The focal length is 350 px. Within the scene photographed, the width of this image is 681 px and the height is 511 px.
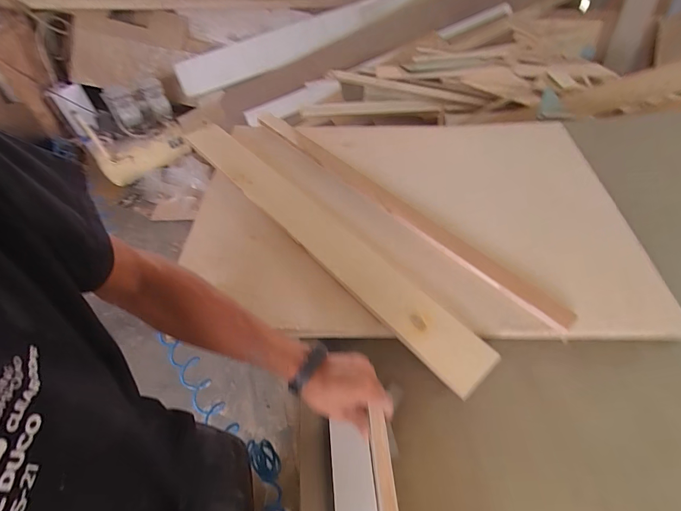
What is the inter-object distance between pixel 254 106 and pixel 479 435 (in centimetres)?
217.0

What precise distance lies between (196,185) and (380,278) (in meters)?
1.607

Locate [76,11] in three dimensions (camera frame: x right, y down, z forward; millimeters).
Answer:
(-1422, -1314, 1910)

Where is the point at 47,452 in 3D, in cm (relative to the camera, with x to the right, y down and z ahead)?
(-18.0, 12.1, 21.7)

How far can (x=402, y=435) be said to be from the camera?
534 mm

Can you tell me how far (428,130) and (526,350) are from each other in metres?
0.716

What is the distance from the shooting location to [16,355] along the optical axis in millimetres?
207

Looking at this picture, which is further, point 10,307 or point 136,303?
point 136,303

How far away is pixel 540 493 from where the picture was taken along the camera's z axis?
0.476 metres

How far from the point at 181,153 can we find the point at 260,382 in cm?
144.5

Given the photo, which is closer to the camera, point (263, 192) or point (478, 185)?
point (263, 192)

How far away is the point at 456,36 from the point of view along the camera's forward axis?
2425 mm

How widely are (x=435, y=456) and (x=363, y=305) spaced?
0.248 metres

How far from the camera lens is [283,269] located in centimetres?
68.6

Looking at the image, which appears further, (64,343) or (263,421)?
(263,421)

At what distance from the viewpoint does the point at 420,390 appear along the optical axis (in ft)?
1.830

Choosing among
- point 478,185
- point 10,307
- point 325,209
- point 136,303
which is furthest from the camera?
point 478,185

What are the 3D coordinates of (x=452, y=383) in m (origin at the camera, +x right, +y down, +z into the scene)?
(0.173, 0.199, 0.551)

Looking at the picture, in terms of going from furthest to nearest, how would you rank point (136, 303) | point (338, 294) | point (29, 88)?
point (29, 88)
point (338, 294)
point (136, 303)

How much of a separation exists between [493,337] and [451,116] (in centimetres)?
140.8

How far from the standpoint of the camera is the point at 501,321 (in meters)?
0.612

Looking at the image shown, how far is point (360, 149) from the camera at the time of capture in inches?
39.57

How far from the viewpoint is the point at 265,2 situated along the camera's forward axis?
89.03 inches
